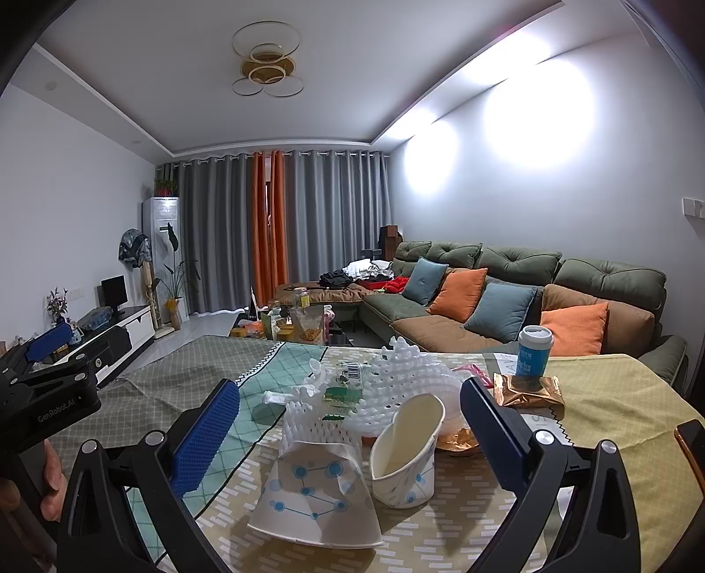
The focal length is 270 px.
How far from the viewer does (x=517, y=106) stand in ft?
4.428

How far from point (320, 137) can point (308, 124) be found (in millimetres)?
495

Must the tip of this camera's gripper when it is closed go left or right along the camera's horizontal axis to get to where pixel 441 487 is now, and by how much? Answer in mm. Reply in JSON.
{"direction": "right", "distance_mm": 78}

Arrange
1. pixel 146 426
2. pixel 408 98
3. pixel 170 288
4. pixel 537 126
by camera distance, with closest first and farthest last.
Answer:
pixel 146 426
pixel 537 126
pixel 408 98
pixel 170 288

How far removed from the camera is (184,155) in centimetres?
281.2

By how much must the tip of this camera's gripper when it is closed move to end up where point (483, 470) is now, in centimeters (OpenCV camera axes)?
(12.1, 11.5, 6.0)

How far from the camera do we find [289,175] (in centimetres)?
347.6

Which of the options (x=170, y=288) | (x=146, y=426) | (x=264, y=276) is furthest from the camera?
(x=264, y=276)

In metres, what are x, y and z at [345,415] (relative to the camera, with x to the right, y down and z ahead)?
(-0.002, 0.073, 0.168)

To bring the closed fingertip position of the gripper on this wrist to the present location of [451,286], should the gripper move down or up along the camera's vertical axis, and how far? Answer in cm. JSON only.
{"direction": "up", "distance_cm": 16.5}

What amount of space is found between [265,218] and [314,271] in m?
1.036

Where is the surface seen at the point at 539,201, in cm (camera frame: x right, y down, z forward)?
(131.4, -70.6, 143.0)

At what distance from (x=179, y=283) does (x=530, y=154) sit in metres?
4.003

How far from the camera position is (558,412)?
9.57 inches

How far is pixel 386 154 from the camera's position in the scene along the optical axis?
3.719 m

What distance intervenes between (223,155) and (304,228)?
5.482 ft

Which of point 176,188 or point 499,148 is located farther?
point 176,188

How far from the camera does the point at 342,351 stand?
455 mm

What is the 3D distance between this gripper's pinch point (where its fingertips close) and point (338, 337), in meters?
1.313

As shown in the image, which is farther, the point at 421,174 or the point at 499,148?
the point at 421,174

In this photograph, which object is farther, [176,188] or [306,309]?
[176,188]

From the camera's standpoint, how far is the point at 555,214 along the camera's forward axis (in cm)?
131.0

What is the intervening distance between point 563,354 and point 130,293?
382.0 centimetres

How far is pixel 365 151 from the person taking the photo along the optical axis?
3579 mm

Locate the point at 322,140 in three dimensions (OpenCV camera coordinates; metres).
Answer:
(-0.370, -2.255, 3.235)

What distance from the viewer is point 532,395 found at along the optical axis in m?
0.276

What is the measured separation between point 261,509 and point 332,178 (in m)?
3.976
